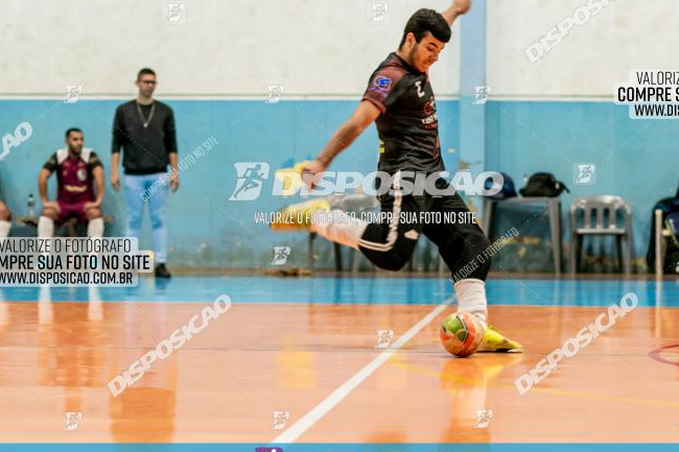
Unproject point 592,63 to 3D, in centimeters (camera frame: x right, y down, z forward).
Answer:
(403, -259, 1853)

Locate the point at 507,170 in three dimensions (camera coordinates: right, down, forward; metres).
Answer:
(2.68, -0.89, 18.70)

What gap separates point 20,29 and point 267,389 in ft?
47.0

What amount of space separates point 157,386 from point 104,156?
43.1ft

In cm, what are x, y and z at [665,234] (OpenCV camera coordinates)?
(501, 13, 1788)

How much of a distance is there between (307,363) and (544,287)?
842 centimetres

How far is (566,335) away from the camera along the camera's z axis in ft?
30.4

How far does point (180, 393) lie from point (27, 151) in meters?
13.8

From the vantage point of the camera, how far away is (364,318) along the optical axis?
1077 centimetres

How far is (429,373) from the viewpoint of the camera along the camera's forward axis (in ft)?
23.2

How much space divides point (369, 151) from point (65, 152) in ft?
15.6

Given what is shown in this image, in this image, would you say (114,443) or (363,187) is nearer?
(114,443)

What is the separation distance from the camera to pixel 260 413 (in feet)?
18.5

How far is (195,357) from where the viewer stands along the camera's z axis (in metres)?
7.88

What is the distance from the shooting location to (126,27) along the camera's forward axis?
19093mm

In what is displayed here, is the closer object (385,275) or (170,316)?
(170,316)

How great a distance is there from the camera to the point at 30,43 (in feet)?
63.2

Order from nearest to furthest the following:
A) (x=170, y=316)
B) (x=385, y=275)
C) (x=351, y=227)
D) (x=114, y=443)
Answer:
(x=114, y=443) < (x=351, y=227) < (x=170, y=316) < (x=385, y=275)

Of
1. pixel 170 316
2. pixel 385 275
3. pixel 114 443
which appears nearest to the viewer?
pixel 114 443

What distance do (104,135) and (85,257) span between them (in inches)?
88.5

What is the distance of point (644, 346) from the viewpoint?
8.52 metres

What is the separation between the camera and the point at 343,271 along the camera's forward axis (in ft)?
60.5
